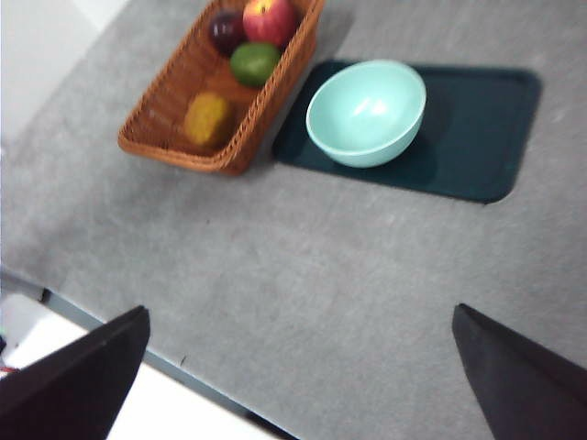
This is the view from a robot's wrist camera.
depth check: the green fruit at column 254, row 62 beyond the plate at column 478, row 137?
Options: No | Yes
Yes
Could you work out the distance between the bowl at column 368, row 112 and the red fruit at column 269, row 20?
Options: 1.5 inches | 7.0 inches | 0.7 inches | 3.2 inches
7.0 inches
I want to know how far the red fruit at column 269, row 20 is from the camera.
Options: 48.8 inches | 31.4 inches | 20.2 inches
20.2 inches
